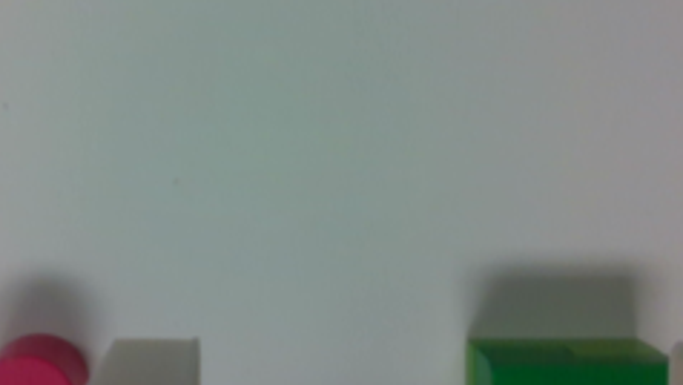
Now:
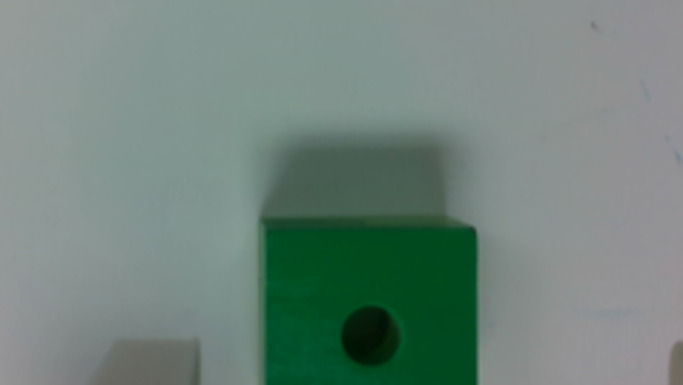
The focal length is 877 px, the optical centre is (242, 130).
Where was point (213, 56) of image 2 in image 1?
[425, 192]
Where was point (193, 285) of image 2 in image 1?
out of view
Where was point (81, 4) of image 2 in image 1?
[309, 146]
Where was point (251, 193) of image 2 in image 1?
[458, 316]
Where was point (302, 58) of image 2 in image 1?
[506, 195]
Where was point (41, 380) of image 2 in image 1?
out of view
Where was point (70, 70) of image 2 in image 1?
[298, 205]
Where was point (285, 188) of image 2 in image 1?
[489, 311]
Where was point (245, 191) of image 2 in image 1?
[453, 314]
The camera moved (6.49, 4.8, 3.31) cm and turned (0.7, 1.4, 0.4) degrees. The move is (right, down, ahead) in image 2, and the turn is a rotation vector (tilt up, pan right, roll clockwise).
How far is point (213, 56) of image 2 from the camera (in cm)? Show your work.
In image 1: (425, 192)
Lens distortion: small
With the camera's turn undone = (425, 192) rotated by (-0.7, -1.4, -0.4) degrees = (403, 201)
Shift in x = 403 - 213 = 190 px
Pixels from centre = 403 - 242 = 161 px
Depth = (focal length * move right - pixels from centre * move ahead) / shift = (877 * 6.49 - 161 * 3.31) / 190 = (5691.73 - 532.91) / 190 = 5158.82 / 190 = 27.2 cm
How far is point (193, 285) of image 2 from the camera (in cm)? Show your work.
In image 1: out of view, so can't triangulate
Depth ≈ 27.3 cm
